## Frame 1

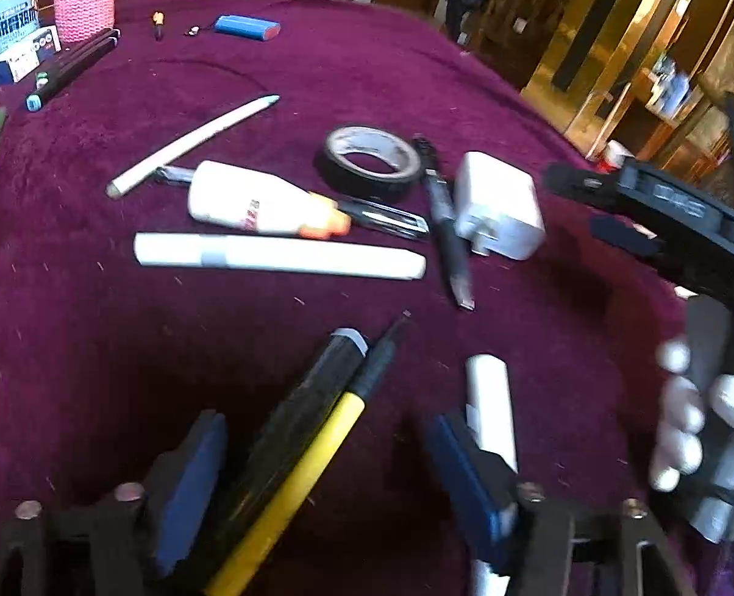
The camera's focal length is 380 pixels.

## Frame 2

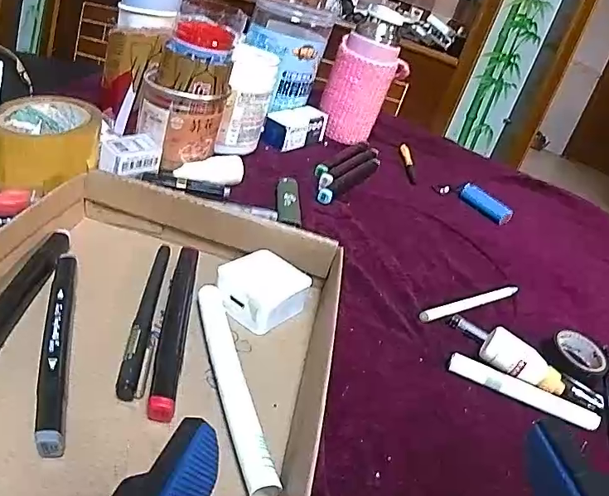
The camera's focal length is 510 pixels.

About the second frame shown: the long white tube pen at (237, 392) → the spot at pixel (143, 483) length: 0.159 metres
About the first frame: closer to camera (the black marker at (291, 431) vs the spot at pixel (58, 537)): the spot at pixel (58, 537)
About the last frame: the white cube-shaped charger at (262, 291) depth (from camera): 0.306 metres
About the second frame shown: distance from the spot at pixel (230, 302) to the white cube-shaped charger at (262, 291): 0.021 metres
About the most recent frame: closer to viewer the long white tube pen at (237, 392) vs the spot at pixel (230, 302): the long white tube pen at (237, 392)
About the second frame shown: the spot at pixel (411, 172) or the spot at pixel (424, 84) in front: the spot at pixel (411, 172)
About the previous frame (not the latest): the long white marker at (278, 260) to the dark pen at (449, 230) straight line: 0.091 metres
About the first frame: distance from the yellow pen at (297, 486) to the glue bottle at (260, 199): 0.111 metres
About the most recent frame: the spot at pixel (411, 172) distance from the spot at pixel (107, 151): 0.387 metres
